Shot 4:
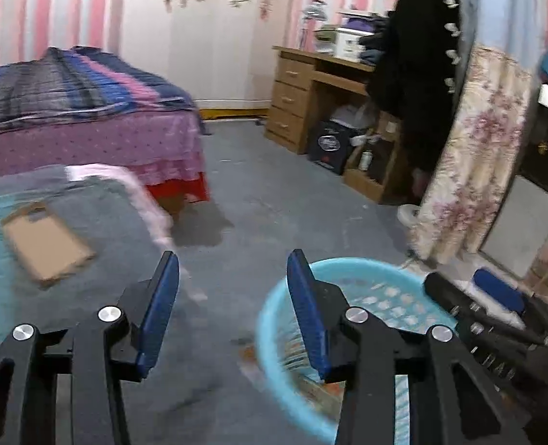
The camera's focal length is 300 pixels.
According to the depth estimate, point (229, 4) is 76.1 in from the camera.
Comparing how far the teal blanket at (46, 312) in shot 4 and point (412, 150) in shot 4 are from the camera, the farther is point (412, 150) in shot 4.
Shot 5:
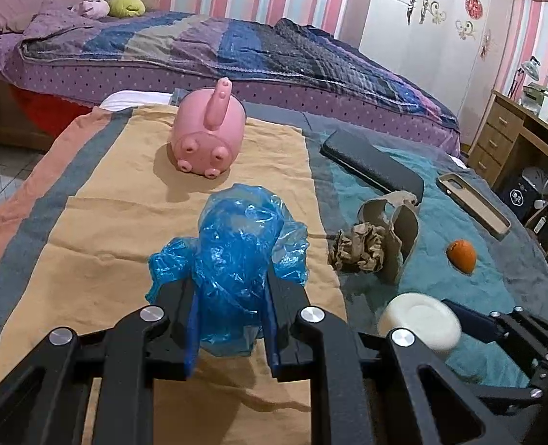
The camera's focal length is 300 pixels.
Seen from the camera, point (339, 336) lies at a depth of 2.9 in.
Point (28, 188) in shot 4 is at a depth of 12.6 in.
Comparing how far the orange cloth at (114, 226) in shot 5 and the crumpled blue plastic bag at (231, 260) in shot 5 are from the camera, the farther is the orange cloth.
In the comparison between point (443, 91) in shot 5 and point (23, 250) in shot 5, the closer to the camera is point (23, 250) in shot 5.
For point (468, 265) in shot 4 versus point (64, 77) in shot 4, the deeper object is point (468, 265) in shot 4.
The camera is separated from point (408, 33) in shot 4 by 40.6 in.
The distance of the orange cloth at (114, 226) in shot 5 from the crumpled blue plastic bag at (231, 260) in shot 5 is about 5.7 in.
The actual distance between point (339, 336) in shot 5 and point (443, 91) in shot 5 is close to 110.0 in.
